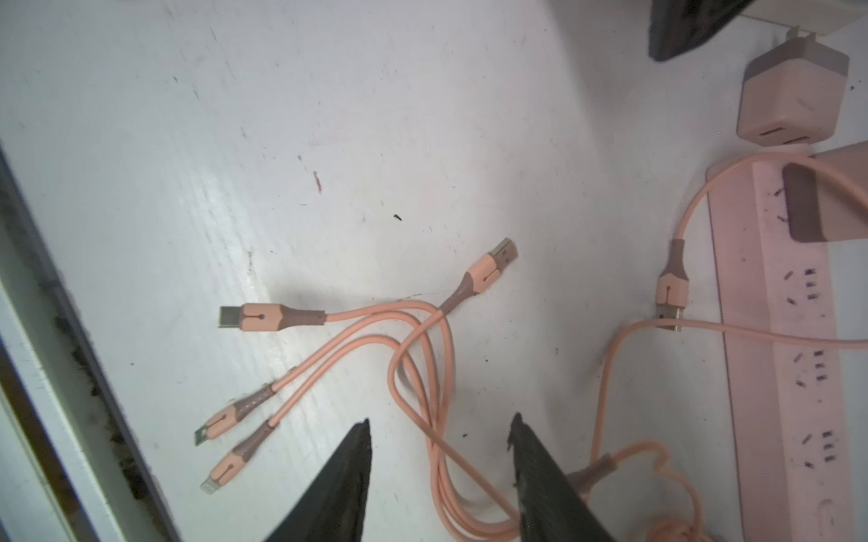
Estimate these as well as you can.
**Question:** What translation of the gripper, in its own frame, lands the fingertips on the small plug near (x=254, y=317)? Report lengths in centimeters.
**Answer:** That's 7.7 cm to the left, 1.4 cm up and 4.2 cm forward.

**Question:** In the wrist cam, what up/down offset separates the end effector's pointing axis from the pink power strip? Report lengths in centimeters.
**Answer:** I'd say 1.5 cm up.

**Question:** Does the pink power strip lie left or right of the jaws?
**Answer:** Right, that's it.

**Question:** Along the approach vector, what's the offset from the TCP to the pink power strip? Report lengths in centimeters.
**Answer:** 8.1 cm ahead.

